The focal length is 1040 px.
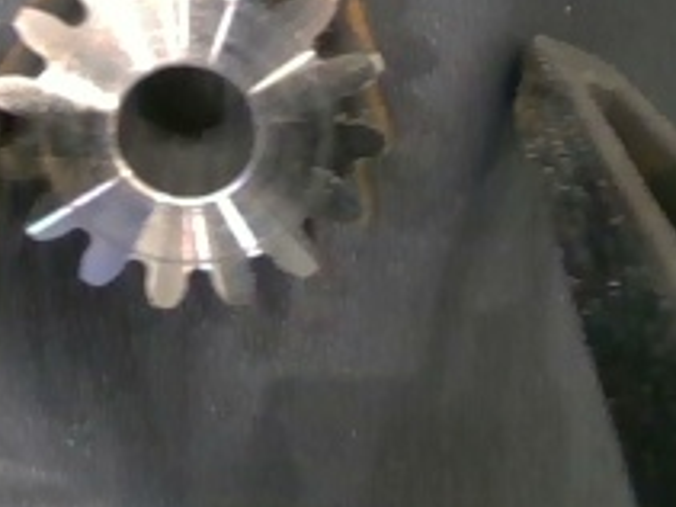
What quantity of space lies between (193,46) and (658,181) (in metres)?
0.047

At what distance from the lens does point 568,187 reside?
0.362ft

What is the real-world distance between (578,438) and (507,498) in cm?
1.4

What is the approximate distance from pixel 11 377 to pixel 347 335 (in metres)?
0.049

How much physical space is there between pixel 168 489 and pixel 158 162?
0.065 meters

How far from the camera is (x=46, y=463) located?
0.514 feet

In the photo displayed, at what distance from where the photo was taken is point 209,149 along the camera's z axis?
0.116 m

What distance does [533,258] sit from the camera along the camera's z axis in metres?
0.144

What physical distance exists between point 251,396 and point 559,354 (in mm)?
43

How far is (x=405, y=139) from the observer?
0.134 m

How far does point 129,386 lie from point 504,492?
57 mm

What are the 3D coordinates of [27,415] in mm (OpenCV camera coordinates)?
(-46, 24, 152)

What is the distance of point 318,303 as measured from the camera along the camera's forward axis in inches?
5.73

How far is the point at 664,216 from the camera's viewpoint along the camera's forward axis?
98 millimetres

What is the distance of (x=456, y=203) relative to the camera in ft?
0.456

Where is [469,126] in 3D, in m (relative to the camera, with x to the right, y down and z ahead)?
(0.016, -0.016, 0.134)

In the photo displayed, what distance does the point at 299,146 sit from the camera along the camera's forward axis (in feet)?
0.367

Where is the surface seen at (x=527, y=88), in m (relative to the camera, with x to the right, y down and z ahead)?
(0.022, -0.020, 0.125)
